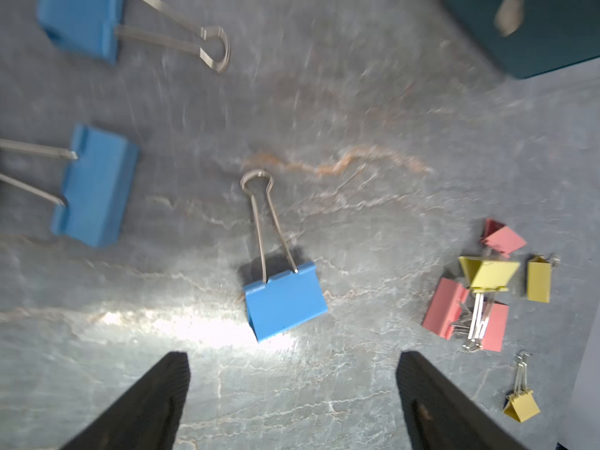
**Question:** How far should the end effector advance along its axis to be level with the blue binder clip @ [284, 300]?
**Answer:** 0.063 meters

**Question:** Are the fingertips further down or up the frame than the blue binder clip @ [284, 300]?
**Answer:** Down

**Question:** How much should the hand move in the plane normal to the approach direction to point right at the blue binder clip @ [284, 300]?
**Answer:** Left by 0.003 meters, then down by 0.030 meters

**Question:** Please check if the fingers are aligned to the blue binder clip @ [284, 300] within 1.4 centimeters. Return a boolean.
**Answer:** False

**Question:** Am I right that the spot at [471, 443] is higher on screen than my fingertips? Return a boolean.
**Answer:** False

